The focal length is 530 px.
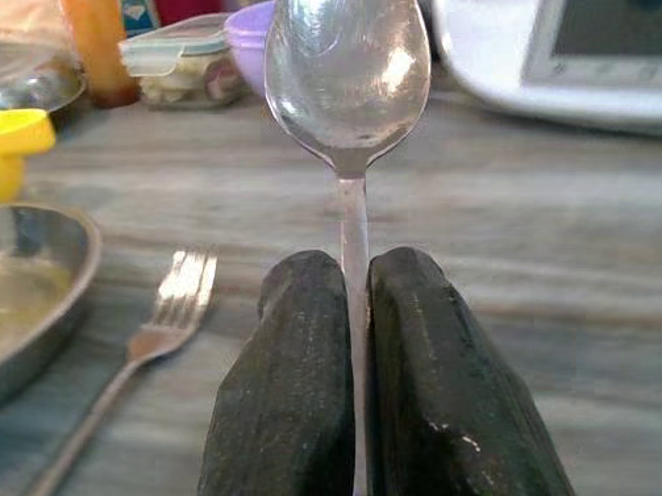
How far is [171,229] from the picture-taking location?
27.5 centimetres

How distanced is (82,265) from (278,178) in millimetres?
136

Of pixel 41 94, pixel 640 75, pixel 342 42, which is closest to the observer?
pixel 342 42

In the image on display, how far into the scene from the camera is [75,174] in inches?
14.34

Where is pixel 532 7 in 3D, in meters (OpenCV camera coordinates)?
(0.128, -0.154, 0.340)

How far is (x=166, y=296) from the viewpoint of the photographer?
220 mm

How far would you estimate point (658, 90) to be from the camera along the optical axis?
29.8 centimetres

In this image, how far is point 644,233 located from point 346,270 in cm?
17.6

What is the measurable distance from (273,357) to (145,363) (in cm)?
13.8

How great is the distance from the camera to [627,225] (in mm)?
233

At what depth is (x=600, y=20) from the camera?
0.319m

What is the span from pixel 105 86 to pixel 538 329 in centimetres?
46.2

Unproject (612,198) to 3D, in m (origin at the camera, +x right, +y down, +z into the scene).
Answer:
(0.135, -0.024, 0.255)

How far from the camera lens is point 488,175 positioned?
0.953 ft

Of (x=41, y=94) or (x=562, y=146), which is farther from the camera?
(x=41, y=94)

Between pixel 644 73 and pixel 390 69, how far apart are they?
9.79 inches

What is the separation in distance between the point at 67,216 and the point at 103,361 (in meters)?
0.074

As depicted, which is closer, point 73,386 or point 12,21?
point 73,386

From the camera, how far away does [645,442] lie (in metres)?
0.140

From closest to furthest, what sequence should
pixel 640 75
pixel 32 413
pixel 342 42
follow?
1. pixel 342 42
2. pixel 32 413
3. pixel 640 75

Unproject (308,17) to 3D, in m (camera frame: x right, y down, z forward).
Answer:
(-0.005, -0.055, 0.126)

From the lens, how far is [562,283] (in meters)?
0.202

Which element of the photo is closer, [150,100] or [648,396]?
[648,396]
